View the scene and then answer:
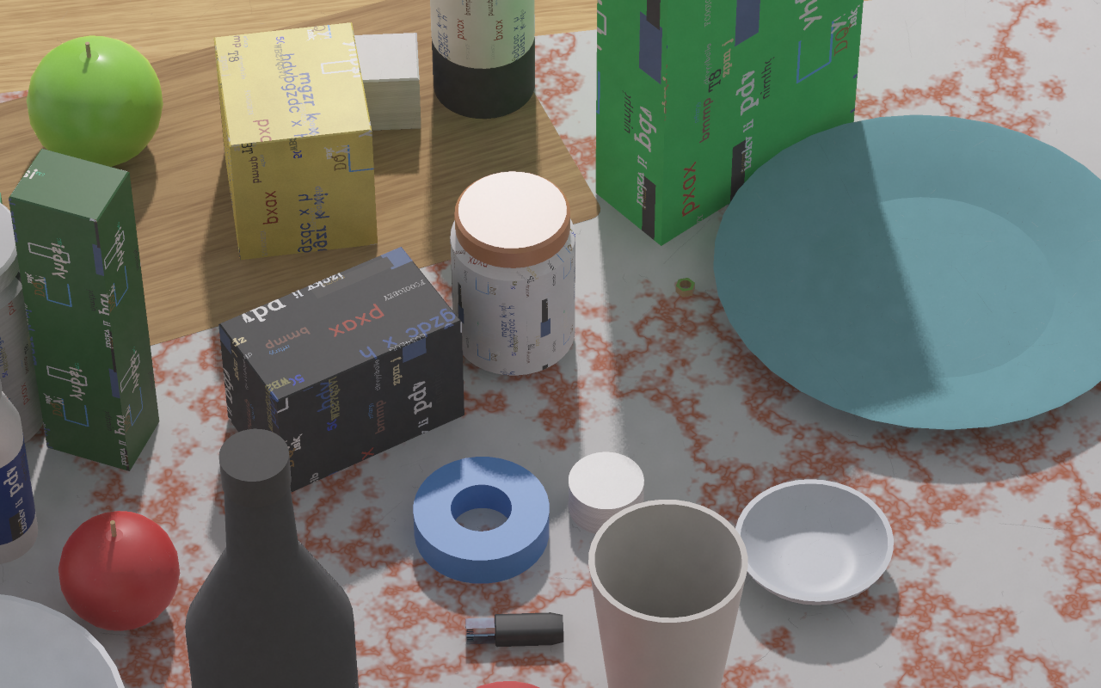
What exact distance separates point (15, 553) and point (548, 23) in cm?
151.0

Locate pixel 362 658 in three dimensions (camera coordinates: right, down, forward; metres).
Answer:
(-0.096, 0.160, 1.889)

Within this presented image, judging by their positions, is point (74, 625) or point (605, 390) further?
point (605, 390)

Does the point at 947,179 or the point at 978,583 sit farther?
the point at 947,179

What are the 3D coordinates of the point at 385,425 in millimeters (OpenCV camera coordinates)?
(-88, 43, 1969)

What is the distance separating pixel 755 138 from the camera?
2.089m

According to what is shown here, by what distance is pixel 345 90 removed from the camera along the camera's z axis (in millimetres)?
2045

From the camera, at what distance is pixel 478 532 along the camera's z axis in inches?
75.60

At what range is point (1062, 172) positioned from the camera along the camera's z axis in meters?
2.103

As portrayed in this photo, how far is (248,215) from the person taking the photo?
205.6 cm

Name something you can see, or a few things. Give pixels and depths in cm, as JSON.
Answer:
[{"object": "box", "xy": [297, 140], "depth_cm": 202.0}]

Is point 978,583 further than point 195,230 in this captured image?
No

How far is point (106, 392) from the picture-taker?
76.06 inches

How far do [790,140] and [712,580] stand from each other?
37.0 centimetres

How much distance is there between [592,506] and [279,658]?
331 millimetres

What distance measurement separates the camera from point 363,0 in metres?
3.381

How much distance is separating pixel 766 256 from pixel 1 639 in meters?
0.486

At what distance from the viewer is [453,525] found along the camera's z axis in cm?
192.4
